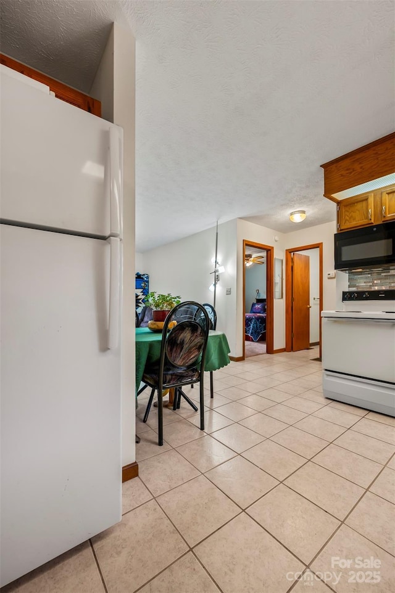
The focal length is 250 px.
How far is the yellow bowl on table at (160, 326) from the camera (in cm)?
234.9
